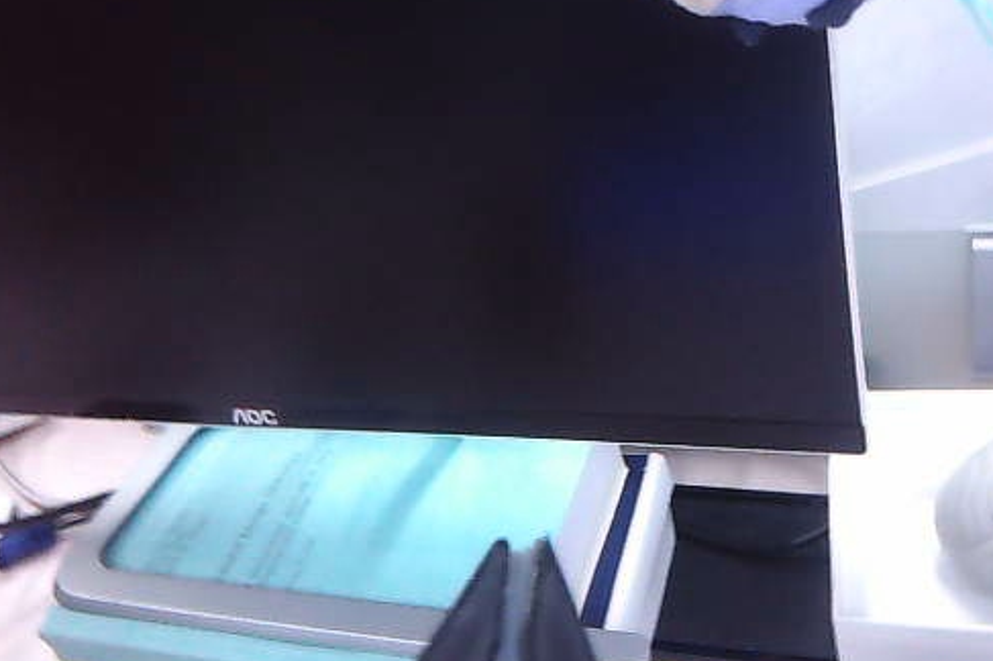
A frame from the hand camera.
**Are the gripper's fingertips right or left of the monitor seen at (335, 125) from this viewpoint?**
right

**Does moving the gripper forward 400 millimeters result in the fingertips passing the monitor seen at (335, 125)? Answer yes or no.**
Yes

